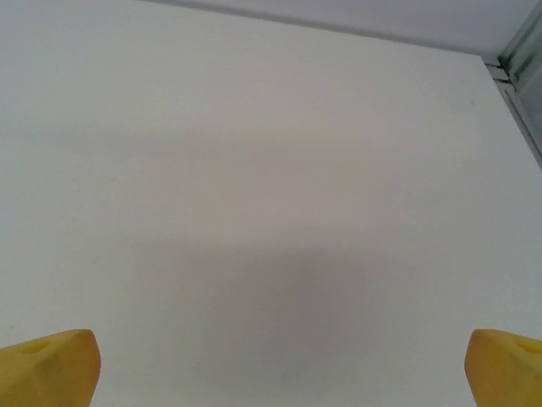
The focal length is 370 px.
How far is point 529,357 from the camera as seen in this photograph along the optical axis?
7.3 centimetres

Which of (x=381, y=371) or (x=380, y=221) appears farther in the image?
(x=380, y=221)

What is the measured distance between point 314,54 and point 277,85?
2.67 inches

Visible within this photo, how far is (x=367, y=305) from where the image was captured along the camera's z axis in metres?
0.226

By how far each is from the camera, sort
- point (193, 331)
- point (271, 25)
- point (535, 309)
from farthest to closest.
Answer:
1. point (271, 25)
2. point (535, 309)
3. point (193, 331)

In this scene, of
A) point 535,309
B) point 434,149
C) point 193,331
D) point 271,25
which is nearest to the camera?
point 193,331

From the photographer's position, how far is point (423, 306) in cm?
23.1

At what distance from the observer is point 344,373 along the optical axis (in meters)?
0.201

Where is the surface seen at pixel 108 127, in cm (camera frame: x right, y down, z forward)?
(-12.1, -5.6, 27.9)

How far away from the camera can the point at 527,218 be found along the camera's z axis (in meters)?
0.285

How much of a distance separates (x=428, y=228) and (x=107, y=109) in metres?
0.258

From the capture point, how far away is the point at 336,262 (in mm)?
240

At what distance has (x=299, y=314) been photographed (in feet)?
0.714

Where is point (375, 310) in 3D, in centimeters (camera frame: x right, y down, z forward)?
(6.4, 6.6, 22.5)

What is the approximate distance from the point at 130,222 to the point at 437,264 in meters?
0.205

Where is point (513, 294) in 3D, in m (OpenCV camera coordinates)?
(0.165, 0.062, 0.244)

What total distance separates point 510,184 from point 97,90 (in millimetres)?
349

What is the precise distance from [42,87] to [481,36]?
0.488 m

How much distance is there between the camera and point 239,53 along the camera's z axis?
35.4 centimetres

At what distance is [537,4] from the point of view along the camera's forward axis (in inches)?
16.60

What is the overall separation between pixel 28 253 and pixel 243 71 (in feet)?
0.736

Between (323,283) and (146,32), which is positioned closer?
(323,283)

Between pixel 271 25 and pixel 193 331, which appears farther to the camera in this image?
pixel 271 25
